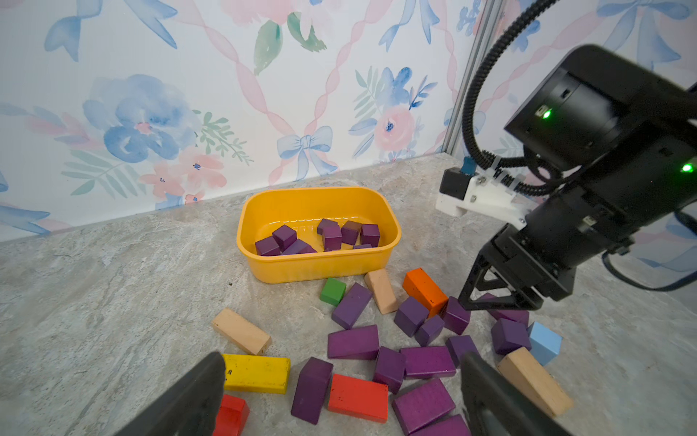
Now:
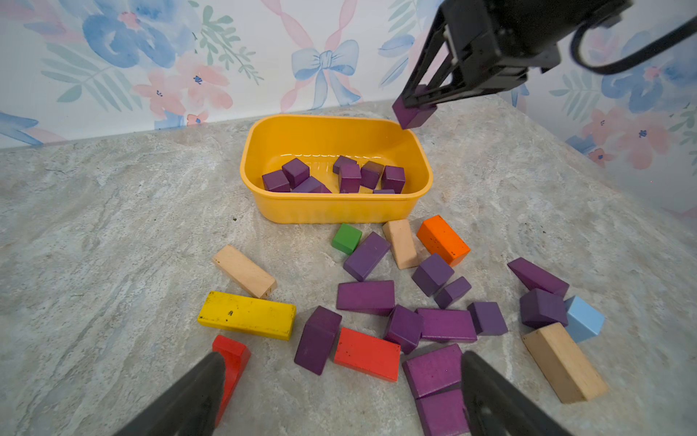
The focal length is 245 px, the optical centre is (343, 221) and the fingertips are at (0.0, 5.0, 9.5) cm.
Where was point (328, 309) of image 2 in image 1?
[320, 359]
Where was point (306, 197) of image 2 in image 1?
[294, 257]
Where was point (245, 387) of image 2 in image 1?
out of view
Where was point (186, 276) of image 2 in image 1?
[186, 342]
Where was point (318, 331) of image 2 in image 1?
[312, 379]
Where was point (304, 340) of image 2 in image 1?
[299, 391]
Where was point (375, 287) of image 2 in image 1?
[361, 333]
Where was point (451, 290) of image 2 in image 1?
[427, 328]
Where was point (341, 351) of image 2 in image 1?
[334, 397]
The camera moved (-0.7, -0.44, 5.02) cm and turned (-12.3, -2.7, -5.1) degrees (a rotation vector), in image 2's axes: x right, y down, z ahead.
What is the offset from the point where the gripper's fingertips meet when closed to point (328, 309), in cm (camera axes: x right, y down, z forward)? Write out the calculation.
Same point in image 1: (320, 359)
Lens distortion: small, but non-square pixels can throw off triangulation
Estimated depth ≈ 26.2 cm
Right of the camera ≈ -1.7 cm
Down from the camera ≈ 8.8 cm
Offset = (right, down, depth) − fingertips = (-1.7, 8.8, 26.2) − (0.0, 5.0, 9.5) = (-1.7, 3.8, 16.7) cm
Would closing now pinch that exact spot? no
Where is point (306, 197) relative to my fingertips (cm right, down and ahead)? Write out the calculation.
Same point in image 1: (294, 257)
Lens distortion: small
Corrected for the turn = (294, 257) rotated by (12.3, 2.7, 5.1) degrees = (306, 200)
Disparity in y = 200 − 197 = 3 px, too small to triangulate
Estimated depth ≈ 27.3 cm
Right of the camera ≈ -4.2 cm
Down from the camera ≈ -2.5 cm
Offset = (right, down, depth) − fingertips = (-4.2, -2.5, 27.3) − (0.0, 5.0, 9.5) = (-4.2, -7.5, 17.8) cm
Would closing now pinch that exact spot? no
